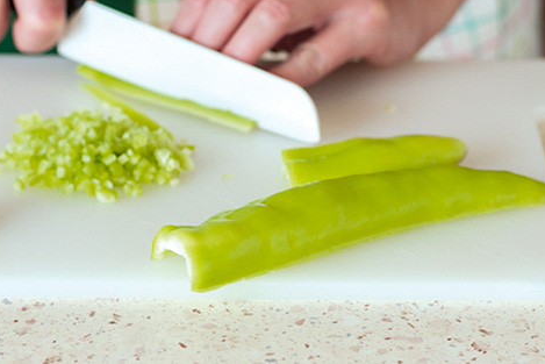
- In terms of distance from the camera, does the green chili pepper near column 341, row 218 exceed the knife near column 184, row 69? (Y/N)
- N
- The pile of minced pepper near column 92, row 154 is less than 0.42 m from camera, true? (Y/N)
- N
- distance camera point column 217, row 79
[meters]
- It's roughly 0.796 m from the lens.
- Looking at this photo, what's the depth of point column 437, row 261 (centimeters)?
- I'd say 69.7 cm.
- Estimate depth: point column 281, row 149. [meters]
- About 0.777 m.
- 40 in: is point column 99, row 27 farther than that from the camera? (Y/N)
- N
